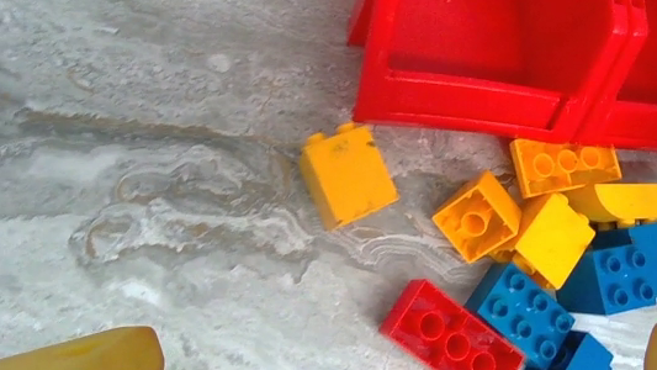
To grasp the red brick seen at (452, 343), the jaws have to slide right.
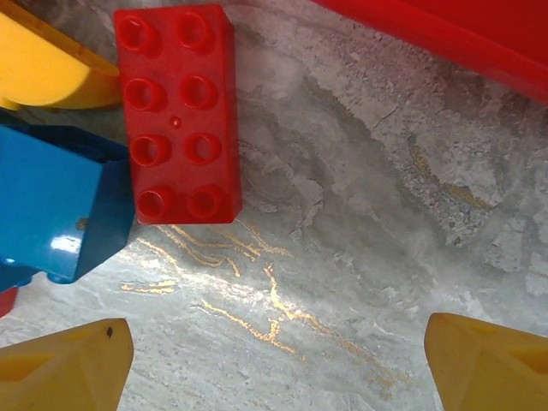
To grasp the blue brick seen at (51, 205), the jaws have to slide left.
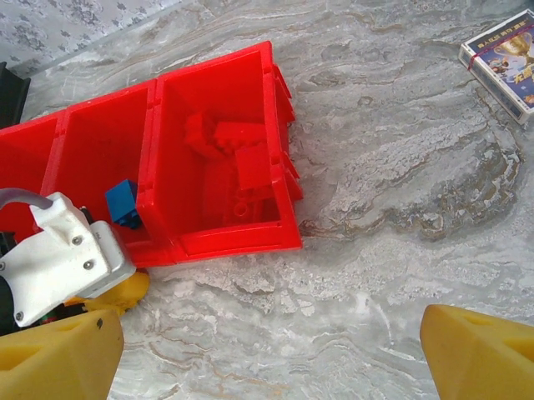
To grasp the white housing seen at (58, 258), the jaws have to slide left.
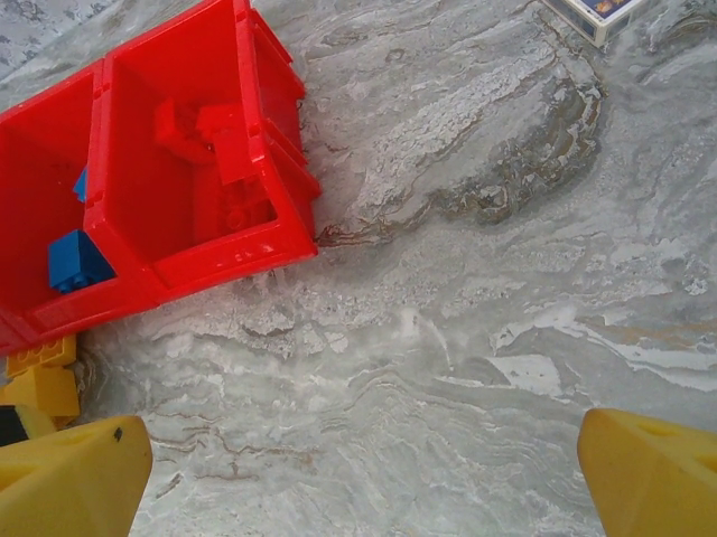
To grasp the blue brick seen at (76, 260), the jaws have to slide left.
